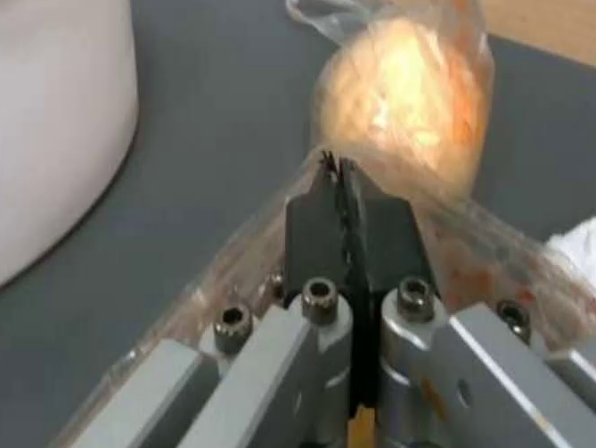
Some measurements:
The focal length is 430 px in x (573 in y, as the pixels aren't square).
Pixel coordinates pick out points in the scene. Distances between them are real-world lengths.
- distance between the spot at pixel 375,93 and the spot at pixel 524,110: 111mm.
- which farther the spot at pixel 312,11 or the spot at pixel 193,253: The spot at pixel 312,11.
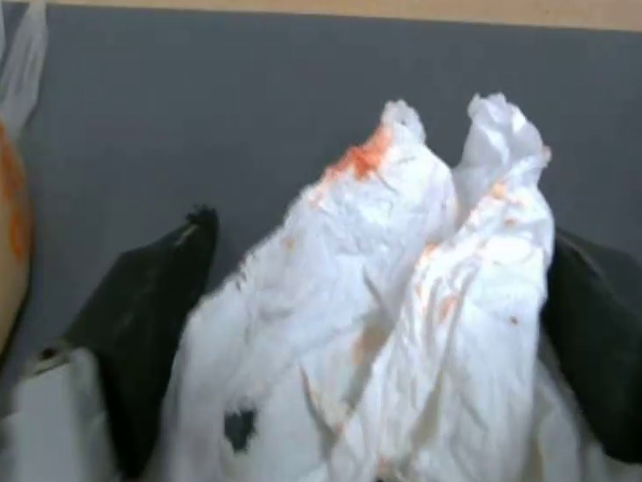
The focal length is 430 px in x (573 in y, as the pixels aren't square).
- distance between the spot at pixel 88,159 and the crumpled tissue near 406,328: 109mm.
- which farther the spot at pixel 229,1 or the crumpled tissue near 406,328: The spot at pixel 229,1.
